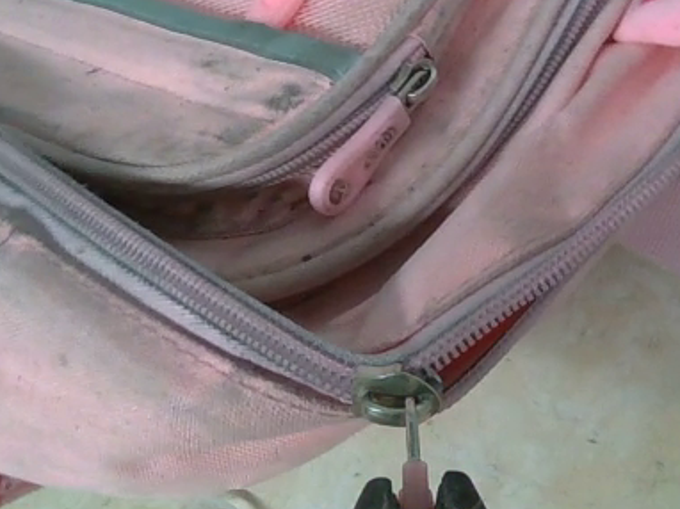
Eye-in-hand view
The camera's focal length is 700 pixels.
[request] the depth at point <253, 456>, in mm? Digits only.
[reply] 143
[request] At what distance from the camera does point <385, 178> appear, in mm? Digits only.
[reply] 179
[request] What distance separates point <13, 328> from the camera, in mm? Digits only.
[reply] 155
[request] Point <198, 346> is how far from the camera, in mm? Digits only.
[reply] 137
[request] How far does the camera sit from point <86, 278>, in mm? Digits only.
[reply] 150
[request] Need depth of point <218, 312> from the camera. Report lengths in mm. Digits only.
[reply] 135
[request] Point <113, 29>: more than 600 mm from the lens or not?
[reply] No.
